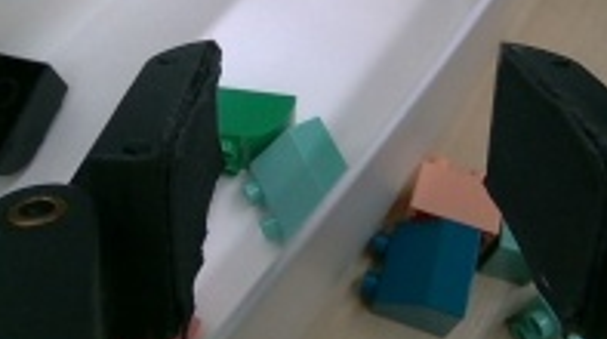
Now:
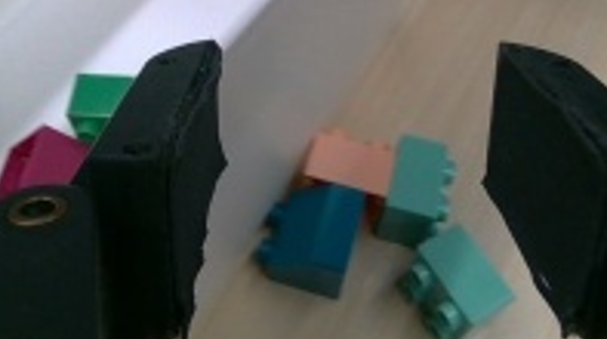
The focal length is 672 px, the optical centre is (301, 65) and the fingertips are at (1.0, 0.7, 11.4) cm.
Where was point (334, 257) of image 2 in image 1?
[449, 297]
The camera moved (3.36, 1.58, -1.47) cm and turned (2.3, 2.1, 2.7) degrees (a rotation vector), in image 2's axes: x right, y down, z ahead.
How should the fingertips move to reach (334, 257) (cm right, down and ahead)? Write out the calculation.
Same point in image 1: (449, 297)
Lens distortion: small
With the camera's turn undone = (449, 297) rotated by (-2.3, -2.1, -2.7) degrees = (437, 319)
Shift in x = 437 - 334 = 103 px
Pixels from centre = 437 - 301 = 136 px
Depth = (focal length * move right - pixels from centre * move ahead) / shift = (672 * 3.36 - 136 * (-1.47)) / 103 = (2257.92 - (-199.92)) / 103 = 2457.84 / 103 = 23.9 cm
Right of the camera = (x - centre x) * depth / focal length = (334 - 301) * 23.9 / 672 = 1.2 cm
Down from the camera = (y - centre y) * depth / focal length = (257 - 65) * 23.9 / 672 = 6.8 cm
Offset = (right, down, depth) - fingertips = (1.2, 6.8, 23.9) - (1.0, 0.7, 11.4) = (0.2, 6.1, 12.5) cm
Between the fingers? no
